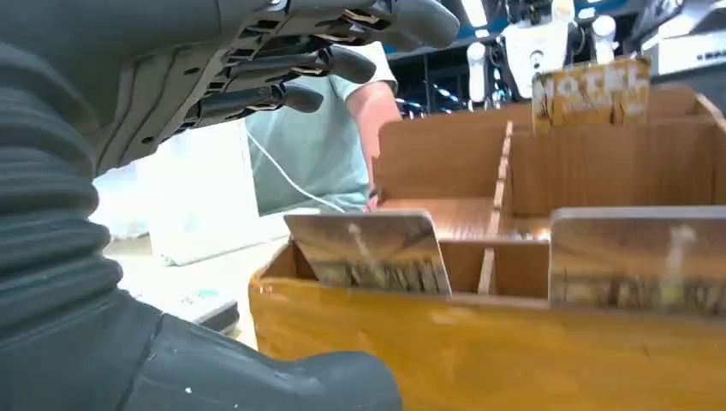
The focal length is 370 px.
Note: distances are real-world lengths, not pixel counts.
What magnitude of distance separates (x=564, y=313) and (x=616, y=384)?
2.3 centimetres

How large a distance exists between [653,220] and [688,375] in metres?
0.04

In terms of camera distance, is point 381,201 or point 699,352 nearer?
point 699,352

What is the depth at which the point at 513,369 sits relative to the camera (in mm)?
111

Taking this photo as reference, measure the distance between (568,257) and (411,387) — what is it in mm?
70

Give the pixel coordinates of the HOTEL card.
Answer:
(592,90)

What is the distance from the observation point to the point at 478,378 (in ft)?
0.38

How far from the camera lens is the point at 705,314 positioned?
9.0 centimetres

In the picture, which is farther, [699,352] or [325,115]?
[325,115]

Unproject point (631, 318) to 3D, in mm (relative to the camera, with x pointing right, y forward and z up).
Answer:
(67, 95, -28)

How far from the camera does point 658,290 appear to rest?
0.09m

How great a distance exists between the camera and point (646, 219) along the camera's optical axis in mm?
79

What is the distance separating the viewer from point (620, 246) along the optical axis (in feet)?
0.28

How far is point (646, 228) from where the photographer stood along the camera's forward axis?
8.0 cm

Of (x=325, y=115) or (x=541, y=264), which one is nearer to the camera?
(x=541, y=264)

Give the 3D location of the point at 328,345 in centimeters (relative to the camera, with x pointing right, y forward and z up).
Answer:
(-1.7, 14.0, -5.1)

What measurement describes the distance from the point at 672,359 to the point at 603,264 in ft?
0.10

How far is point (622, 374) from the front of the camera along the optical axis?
98mm
